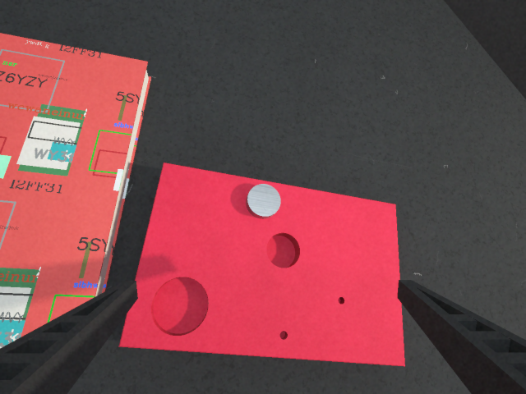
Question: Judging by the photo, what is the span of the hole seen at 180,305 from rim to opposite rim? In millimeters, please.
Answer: 30

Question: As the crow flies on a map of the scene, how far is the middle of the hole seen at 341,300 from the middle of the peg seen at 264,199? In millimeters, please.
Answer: 79

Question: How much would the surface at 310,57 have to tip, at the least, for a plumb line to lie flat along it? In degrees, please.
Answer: 90

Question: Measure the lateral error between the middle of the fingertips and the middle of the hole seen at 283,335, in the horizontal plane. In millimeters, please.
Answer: 34

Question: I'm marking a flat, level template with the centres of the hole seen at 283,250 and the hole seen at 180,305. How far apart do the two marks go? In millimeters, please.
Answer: 67

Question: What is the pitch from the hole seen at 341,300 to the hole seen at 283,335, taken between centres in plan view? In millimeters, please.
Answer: 42

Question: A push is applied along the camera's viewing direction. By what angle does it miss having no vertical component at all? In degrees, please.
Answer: 68

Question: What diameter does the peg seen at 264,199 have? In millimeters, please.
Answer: 21

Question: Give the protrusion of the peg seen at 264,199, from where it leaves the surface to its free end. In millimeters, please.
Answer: 7

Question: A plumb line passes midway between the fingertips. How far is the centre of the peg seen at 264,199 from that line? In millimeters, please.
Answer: 54

